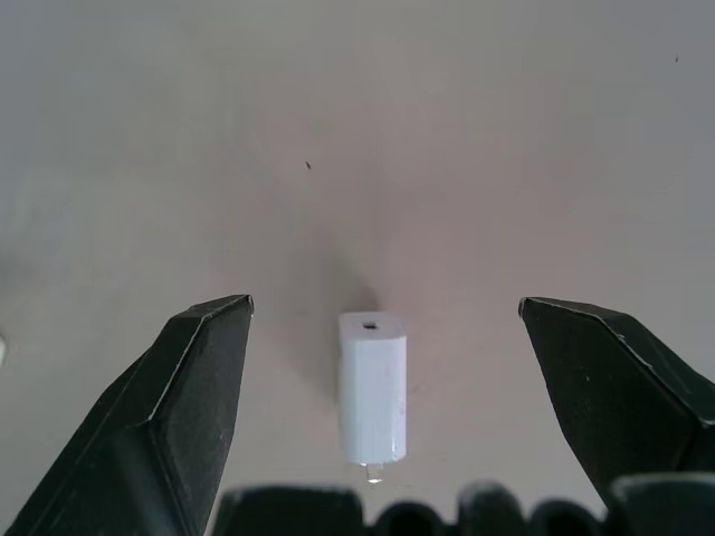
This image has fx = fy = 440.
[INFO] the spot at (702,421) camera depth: 0.06 meters
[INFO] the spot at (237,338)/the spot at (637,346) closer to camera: The spot at (637,346)
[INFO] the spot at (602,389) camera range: 0.07 meters
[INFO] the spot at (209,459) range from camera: 0.07 meters
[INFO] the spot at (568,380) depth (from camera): 0.08 meters
